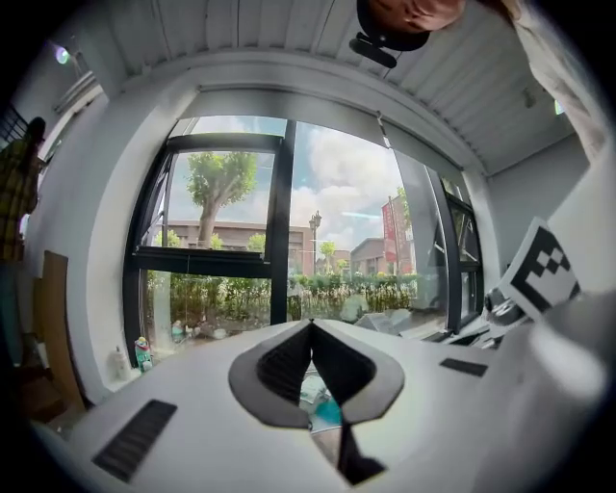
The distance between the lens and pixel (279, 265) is 68 centimeters.
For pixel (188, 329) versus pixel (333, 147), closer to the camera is pixel (188, 329).
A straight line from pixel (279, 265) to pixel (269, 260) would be 6 centimeters long.
